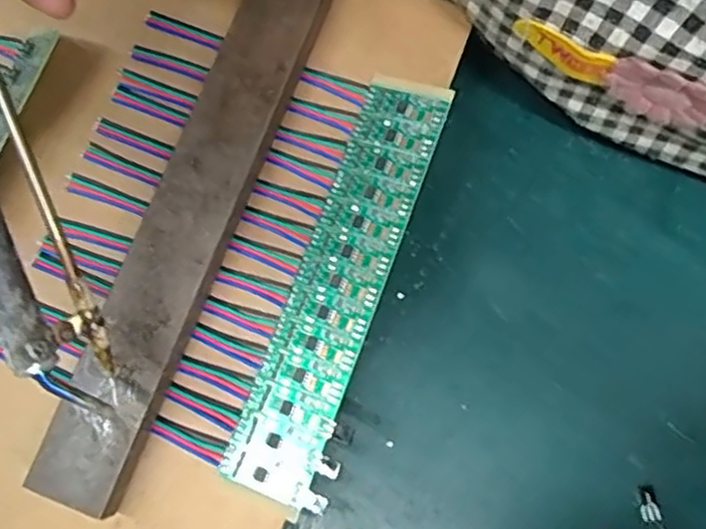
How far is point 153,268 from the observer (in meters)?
0.248

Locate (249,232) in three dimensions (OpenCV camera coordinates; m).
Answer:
(-0.039, -0.012, 0.267)

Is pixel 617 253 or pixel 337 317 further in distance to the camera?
pixel 617 253

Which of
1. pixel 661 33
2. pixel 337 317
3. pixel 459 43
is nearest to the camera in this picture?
pixel 661 33

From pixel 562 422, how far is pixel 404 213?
0.106 m

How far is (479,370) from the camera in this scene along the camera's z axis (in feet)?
0.953

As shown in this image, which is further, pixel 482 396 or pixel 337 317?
pixel 482 396

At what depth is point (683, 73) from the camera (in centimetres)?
21.6

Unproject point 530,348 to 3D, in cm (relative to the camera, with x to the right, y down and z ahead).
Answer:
(7.2, 3.4, 29.0)

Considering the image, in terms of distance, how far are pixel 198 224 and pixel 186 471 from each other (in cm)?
8.8

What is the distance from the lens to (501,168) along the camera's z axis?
309mm

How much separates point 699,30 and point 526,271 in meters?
0.120

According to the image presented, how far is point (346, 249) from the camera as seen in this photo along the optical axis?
26.2cm

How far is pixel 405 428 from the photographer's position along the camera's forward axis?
0.287m

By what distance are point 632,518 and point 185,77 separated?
0.248 m

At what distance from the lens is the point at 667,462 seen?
11.09 inches

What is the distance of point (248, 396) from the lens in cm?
25.4

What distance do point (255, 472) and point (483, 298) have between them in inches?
4.60

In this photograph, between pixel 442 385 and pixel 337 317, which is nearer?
pixel 337 317

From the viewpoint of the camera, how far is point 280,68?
0.263 meters

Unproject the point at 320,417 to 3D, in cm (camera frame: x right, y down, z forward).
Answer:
(-1.1, 5.3, 24.7)

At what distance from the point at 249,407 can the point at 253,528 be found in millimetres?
41

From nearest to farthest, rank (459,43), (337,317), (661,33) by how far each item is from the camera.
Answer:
(661,33) < (337,317) < (459,43)
